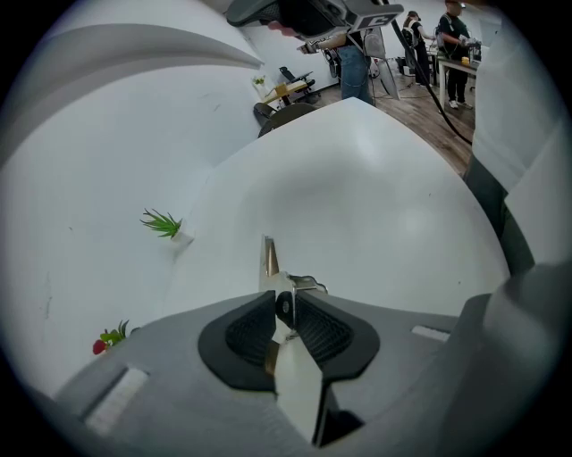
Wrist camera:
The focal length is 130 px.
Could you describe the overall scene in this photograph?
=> A gripper with dark fingertips is positioned over a largely bare white surface, with small plants to the left beside a white wall. In the background, several people stand in a room with a wooden-looking floor, and some of them are near a work table. The fisheye lens leaves dark, rounded corners around the view.
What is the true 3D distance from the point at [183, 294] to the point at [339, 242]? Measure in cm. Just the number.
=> 32.6
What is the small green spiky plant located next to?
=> The spiky green plant is next to the white wall, at the edge of the white table.
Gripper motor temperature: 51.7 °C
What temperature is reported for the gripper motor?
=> 51.7 °C
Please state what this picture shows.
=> The picture shows a wide-angle view from a gripper holding a metallic object over a white table, with people in the room beyond.
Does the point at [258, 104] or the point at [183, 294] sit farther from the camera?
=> point at [258, 104]
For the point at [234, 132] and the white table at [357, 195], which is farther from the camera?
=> point at [234, 132]
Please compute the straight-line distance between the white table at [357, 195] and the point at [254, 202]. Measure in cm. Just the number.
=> 18.1
